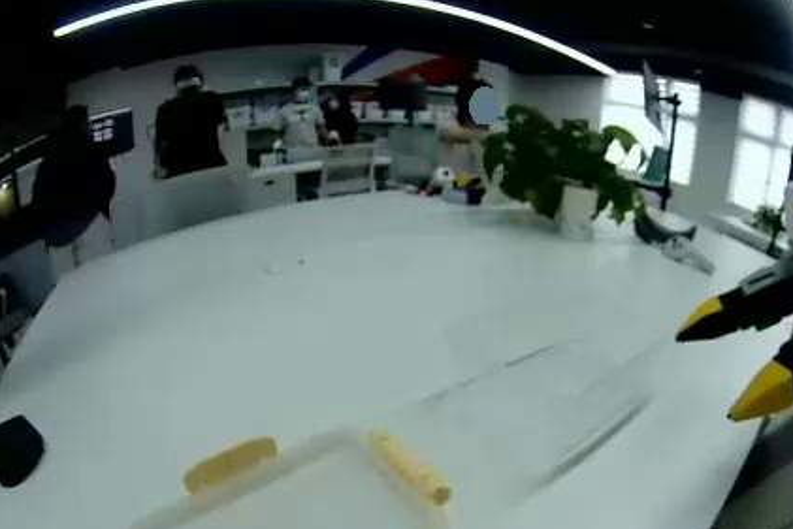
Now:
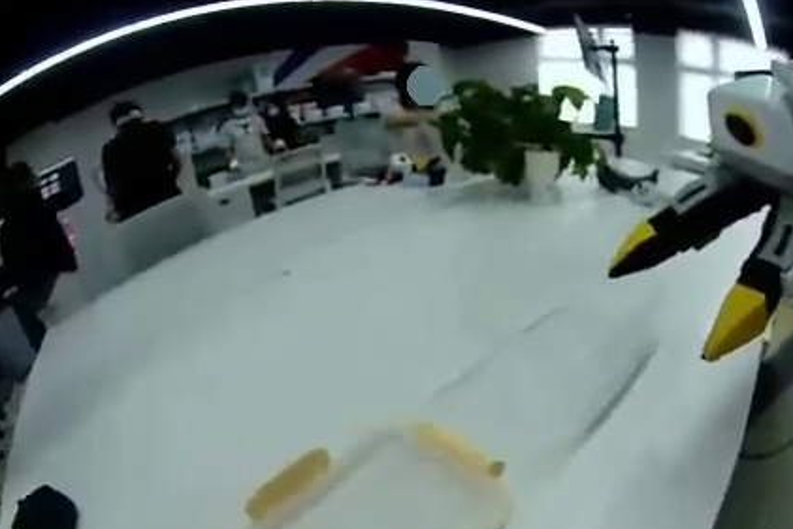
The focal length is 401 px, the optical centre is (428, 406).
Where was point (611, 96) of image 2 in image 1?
[666, 149]
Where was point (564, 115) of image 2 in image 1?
[610, 156]
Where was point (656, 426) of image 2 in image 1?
[628, 483]
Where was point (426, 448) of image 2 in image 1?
[379, 459]
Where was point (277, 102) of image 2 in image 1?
[340, 95]
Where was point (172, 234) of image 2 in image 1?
[206, 203]
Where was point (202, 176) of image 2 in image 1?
[253, 153]
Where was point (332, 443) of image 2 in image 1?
[287, 435]
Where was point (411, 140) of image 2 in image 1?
[460, 156]
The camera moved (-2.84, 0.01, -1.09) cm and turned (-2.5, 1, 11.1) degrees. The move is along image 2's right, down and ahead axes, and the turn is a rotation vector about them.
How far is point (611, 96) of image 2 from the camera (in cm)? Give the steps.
Same point in image 1: (666, 149)
Lens distortion: too large to triangulate
Depth by eye ≈ 158.1 cm
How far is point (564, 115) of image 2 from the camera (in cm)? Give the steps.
Same point in image 1: (610, 156)
Lens distortion: too large to triangulate
Depth by eye ≈ 65.6 cm
